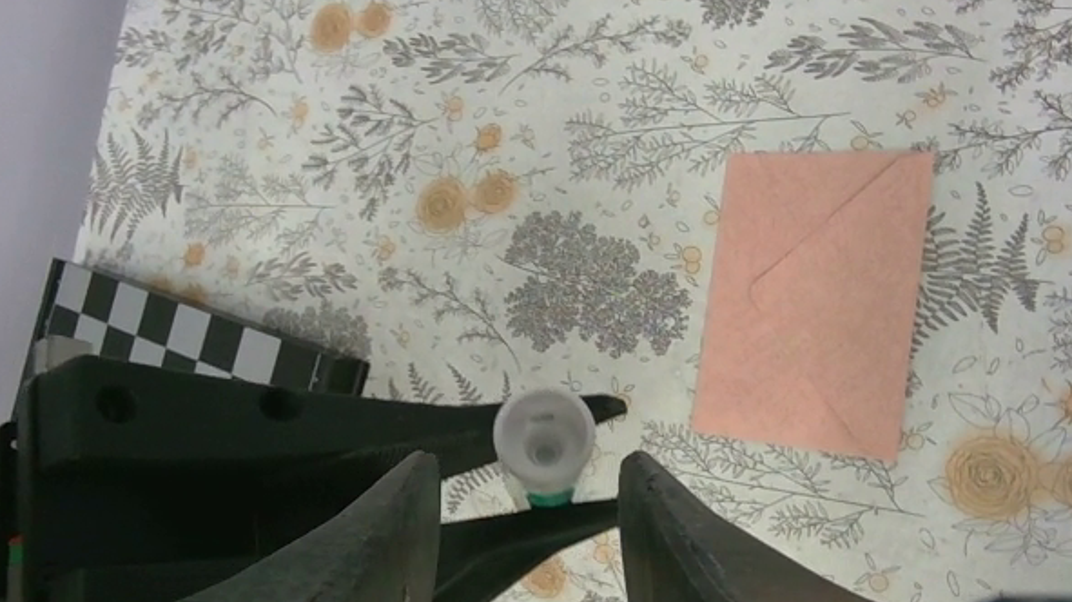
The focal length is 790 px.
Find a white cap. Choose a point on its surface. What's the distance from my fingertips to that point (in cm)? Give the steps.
Where the fingertips would meet: pixel (527, 470), depth ≈ 14.9 cm
White cap: pixel (543, 427), depth ≈ 15.7 cm
Ahead = object depth - fingertip depth = 15.7 - 14.9 = 0.8 cm
Right of the fingertips ≈ 0.3 cm
Down from the fingertips ≈ -0.8 cm
Straight-line distance = √(ahead² + right² + down²) = √(0.8² + 0.3² + (-0.8)²) = 1.2 cm
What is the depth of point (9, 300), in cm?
71.1
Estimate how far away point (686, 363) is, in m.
0.459
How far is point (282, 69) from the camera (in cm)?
61.2
